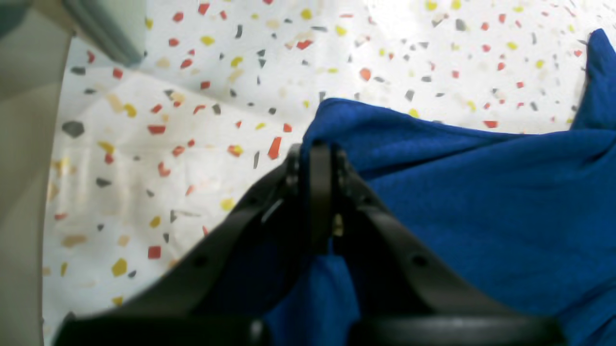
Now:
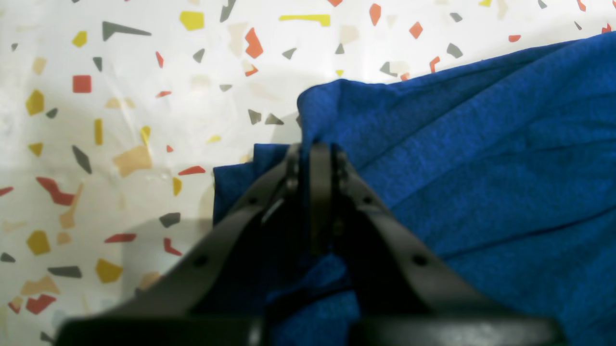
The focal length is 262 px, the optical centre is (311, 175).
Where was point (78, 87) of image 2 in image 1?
[151, 254]
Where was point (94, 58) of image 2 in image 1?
[163, 234]
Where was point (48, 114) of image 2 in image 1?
[130, 274]
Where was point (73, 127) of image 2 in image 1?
[145, 281]
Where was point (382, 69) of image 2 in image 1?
hidden
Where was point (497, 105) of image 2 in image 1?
hidden
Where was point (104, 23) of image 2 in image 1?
[170, 210]
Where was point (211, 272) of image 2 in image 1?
on the gripper
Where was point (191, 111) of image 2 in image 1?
hidden
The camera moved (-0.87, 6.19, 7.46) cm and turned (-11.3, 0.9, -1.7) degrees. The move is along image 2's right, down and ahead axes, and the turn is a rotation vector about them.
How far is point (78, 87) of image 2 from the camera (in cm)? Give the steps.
Match in image 1: (151, 254)
Lens distortion: small
Corrected for the turn = (151, 254) rotated by (11.3, -0.9, 1.7) degrees = (150, 196)
Parallax in y = 196 - 87 = 109 px
Pixels from centre = 196 - 175 = 21 px
Depth = (focal length * move down - pixels from centre * move ahead) / parallax = (262 * 6.19 - 21 * 7.46) / 109 = (1621.78 - 156.66) / 109 = 1465.12 / 109 = 13.4 cm
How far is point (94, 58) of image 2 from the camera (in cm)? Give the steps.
Match in image 1: (163, 234)
Lens distortion: small
Corrected for the turn = (163, 234) rotated by (11.3, -0.9, 1.7) degrees = (160, 177)
Parallax in y = 177 - 58 = 119 px
Pixels from centre = 177 - 175 = 2 px
Depth = (focal length * move down - pixels from centre * move ahead) / parallax = (262 * 6.19 - 2 * 7.46) / 119 = (1621.78 - 14.92) / 119 = 1606.86 / 119 = 13.5 cm
